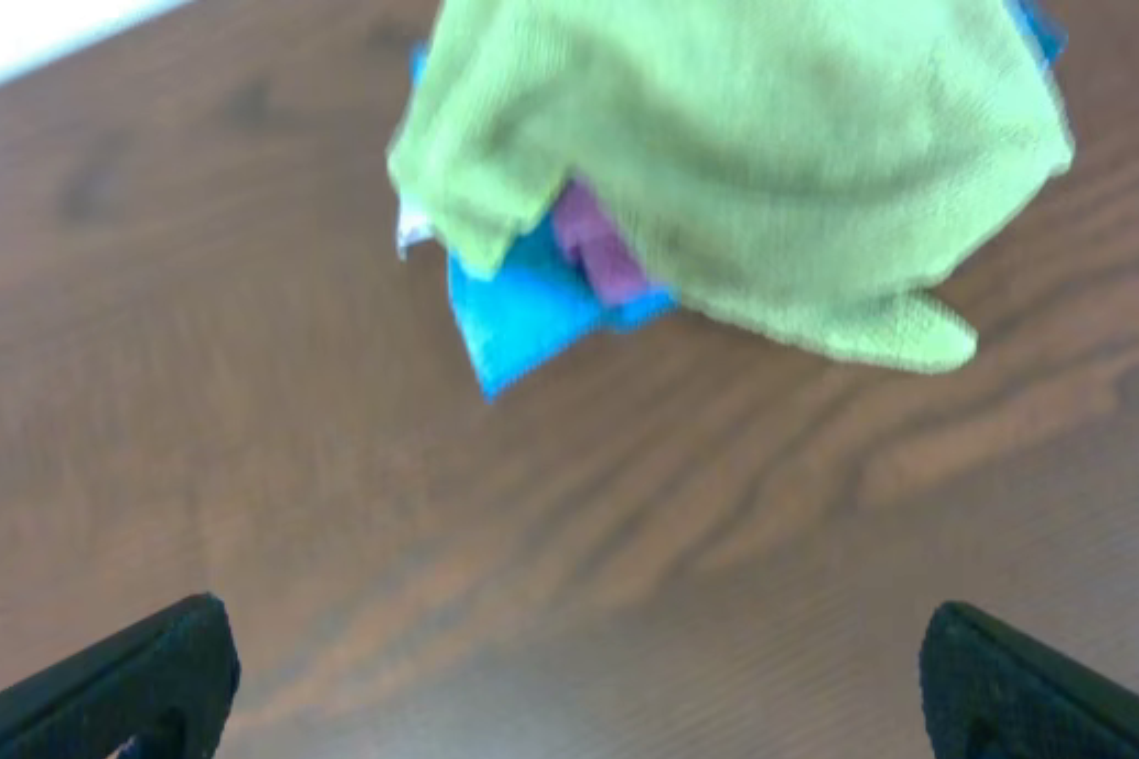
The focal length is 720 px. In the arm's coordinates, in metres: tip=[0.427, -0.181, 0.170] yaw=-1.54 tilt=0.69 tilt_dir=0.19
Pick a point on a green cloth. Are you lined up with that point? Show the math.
Green cloth: at (808, 141)
Going straight down, the gripper lands at: (633, 604)
Error right in the picture ≈ 0.061 m
Error up in the picture ≈ 0.144 m
Picture right, in the arm's axes = (cos(yaw), sin(yaw)) = (cos(-1.54), sin(-1.54)) = (0.031, -1.000)
Picture up, in the arm's axes = (-sin(yaw), cos(yaw)) = (1.000, 0.031)
Move = error right * picture right + error up * picture up = 0.061 * (0.031, -1.000) + 0.144 * (1.000, 0.031) = (0.146, -0.057) m
Target = tip + move = (0.427, -0.181) + (0.146, -0.057) = (0.573, -0.238) m
Length of the move = sqrt(0.146^2 + (-0.057)^2) = 0.157 m
Lined up (within 0.02 m)? 0.157 >= 0.02, so no
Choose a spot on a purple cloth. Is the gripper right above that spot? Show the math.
Purple cloth: at (588, 238)
Going straight down, the gripper lands at: (633, 604)
Error right in the picture ≈ -0.013 m
Error up in the picture ≈ 0.131 m
Picture right, in the arm's axes = (cos(yaw), sin(yaw)) = (cos(-1.54), sin(-1.54)) = (0.031, -1.000)
Picture up, in the arm's axes = (-sin(yaw), cos(yaw)) = (1.000, 0.031)
Move = error right * picture right + error up * picture up = -0.013 * (0.031, -1.000) + 0.131 * (1.000, 0.031) = (0.131, 0.017) m
Target = tip + move = (0.427, -0.181) + (0.131, 0.017) = (0.558, -0.164) m
Length of the move = sqrt(0.131^2 + 0.017^2) = 0.132 m
Lined up (within 0.02 m)? 0.132 >= 0.02, so no
